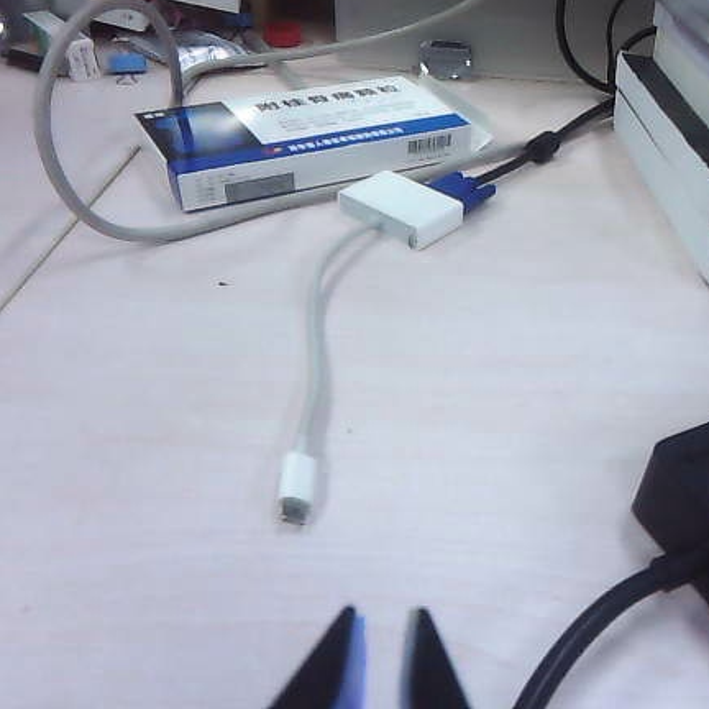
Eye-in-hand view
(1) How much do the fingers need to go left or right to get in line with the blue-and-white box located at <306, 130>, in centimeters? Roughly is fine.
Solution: 9cm to the left
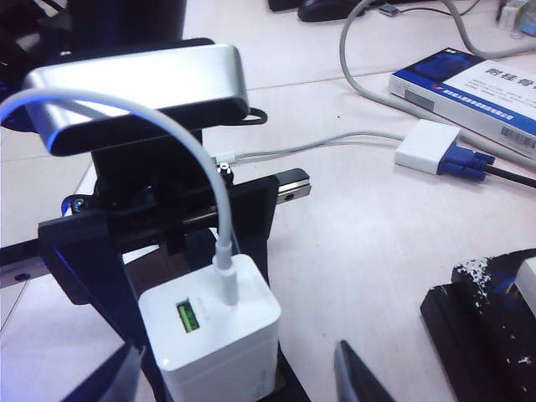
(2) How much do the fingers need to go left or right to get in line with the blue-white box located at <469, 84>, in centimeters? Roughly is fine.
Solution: 21cm to the right
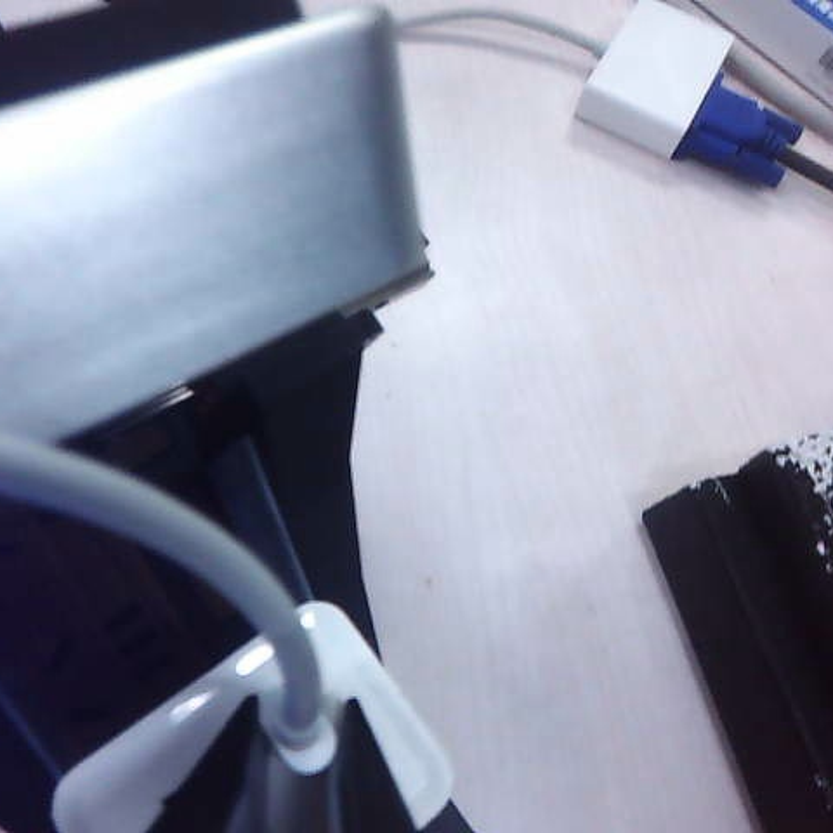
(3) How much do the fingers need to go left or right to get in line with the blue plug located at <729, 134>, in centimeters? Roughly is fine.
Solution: 12cm to the right
